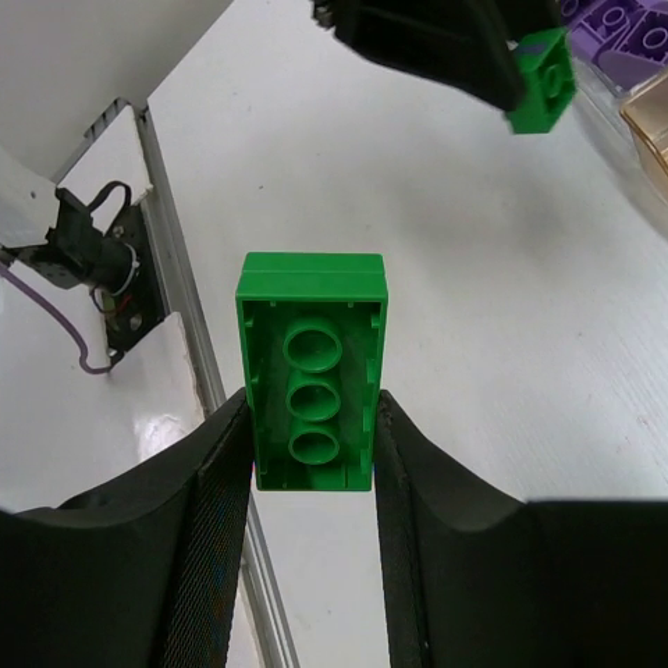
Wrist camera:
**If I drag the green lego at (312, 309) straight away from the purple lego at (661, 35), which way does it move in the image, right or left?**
Left.

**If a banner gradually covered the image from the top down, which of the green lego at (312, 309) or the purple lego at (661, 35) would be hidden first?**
The purple lego.

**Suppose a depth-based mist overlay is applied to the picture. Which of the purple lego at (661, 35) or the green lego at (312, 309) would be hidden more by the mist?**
The purple lego.

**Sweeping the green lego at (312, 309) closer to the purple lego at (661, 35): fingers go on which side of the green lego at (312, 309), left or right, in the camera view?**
Left.

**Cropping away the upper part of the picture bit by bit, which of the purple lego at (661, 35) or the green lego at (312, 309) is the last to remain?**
The green lego.

